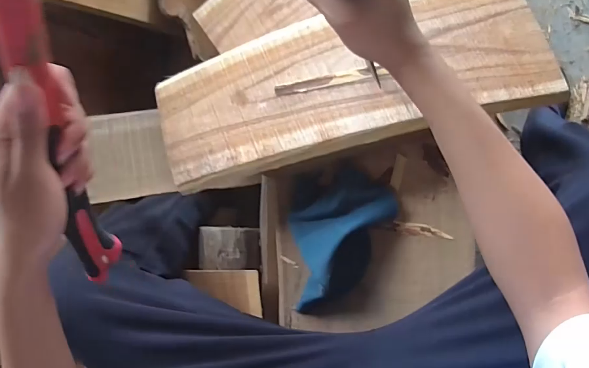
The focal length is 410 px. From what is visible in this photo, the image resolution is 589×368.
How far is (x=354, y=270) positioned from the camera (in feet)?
1.941

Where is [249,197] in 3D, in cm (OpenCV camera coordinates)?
(-9.1, 2.7, 81.3)

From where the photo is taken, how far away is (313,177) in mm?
603

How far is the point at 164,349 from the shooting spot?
15.15 inches

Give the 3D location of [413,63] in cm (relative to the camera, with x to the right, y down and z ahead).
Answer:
(9.1, -9.3, 29.3)

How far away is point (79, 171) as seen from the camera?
0.240 meters

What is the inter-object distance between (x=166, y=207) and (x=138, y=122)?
196 millimetres

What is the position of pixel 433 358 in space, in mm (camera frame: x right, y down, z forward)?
(152, 189, 392)

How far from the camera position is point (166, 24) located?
0.805 meters

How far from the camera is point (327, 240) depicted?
0.538 m

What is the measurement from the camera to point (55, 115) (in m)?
0.204

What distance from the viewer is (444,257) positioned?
22.41 inches

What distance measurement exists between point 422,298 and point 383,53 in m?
0.415

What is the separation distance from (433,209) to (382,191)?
3.29 inches

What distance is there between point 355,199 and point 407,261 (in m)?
0.123

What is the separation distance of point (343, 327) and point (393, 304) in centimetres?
8.6

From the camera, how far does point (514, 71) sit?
1.427 ft

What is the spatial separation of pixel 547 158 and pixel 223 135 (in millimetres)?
505
